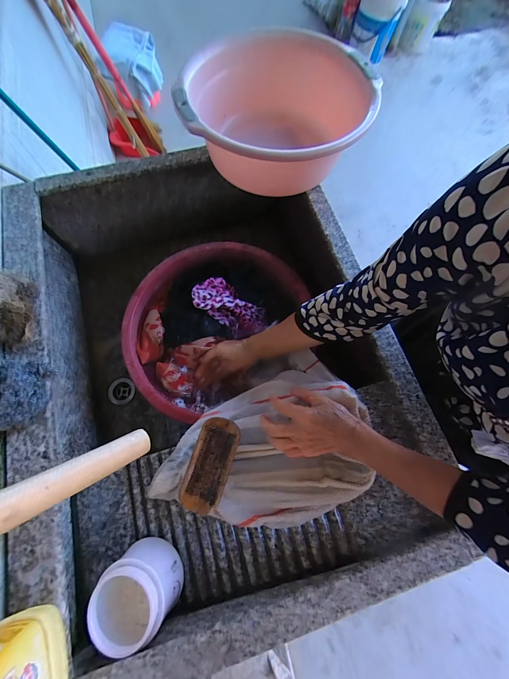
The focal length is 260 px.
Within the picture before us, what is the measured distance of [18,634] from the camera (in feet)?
0.82

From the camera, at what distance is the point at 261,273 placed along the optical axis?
0.56m

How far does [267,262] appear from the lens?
55.8 cm

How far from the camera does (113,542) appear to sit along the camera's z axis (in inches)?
16.13

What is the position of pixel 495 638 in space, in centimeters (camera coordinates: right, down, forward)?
(85.1, 105.5, 91.6)

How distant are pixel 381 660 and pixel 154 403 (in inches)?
49.23

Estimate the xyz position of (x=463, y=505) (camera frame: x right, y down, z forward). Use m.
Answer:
(0.215, 0.171, 0.268)

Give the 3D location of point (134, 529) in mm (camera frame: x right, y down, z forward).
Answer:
(-190, 301, 412)

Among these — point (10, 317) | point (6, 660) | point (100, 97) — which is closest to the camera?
point (6, 660)

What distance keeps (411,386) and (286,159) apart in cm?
38.3

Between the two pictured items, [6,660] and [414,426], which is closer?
[6,660]

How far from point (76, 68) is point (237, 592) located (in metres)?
1.75

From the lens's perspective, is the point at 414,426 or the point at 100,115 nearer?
the point at 414,426

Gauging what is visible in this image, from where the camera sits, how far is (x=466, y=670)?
0.88 m

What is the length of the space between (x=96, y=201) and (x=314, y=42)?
51.9cm

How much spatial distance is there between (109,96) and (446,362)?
1.62 m

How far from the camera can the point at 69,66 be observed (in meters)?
1.01

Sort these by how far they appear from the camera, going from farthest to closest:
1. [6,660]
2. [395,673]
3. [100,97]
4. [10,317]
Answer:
1. [100,97]
2. [395,673]
3. [10,317]
4. [6,660]

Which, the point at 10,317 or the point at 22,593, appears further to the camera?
the point at 10,317

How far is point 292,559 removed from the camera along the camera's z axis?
14.73 inches

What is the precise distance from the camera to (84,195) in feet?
1.74

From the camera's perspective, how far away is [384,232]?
1.46 meters

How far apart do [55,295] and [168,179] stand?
1.114 feet
